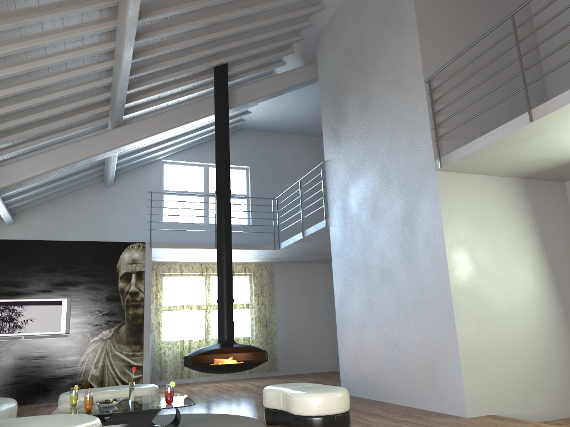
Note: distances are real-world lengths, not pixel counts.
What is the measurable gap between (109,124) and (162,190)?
11.3 ft

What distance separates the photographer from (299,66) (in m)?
9.34

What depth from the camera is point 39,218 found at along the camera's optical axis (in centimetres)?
990

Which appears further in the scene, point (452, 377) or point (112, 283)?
point (112, 283)

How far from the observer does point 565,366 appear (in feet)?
17.4

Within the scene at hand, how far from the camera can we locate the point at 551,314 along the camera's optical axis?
17.8 feet

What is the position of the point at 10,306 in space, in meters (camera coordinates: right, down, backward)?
(-4.36, 1.48, -7.84)

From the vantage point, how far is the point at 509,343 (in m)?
5.12

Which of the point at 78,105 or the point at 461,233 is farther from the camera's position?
the point at 78,105

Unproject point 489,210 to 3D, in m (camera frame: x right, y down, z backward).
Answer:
(2.26, -0.03, -5.46)

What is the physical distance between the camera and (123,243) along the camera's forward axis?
28.7 ft

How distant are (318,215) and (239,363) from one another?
20.3 feet

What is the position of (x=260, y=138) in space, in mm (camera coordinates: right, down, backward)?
(-595, -1841, -12136)

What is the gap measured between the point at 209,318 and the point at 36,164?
32.0ft

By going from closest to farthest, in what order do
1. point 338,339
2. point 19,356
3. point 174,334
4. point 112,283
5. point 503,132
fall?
point 503,132 < point 338,339 < point 19,356 < point 112,283 < point 174,334

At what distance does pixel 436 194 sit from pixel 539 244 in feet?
4.63

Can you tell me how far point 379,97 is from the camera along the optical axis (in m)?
6.47

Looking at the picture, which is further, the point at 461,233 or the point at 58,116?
the point at 58,116

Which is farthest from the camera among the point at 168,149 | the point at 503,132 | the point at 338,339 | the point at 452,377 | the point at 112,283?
the point at 168,149

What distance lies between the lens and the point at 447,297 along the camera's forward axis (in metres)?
5.06

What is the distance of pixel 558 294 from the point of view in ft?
18.1

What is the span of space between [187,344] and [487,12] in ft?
39.8

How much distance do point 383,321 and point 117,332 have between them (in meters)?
4.67
